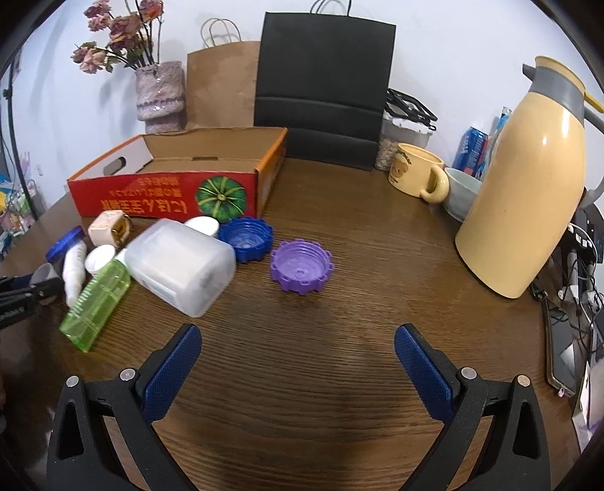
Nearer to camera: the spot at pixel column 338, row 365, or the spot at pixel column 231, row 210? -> The spot at pixel column 338, row 365
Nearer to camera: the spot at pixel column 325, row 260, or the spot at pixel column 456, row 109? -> The spot at pixel column 325, row 260
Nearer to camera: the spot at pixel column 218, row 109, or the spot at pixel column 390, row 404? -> The spot at pixel column 390, row 404
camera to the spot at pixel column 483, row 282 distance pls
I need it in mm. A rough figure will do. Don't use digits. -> Two hundred twenty-three millimetres
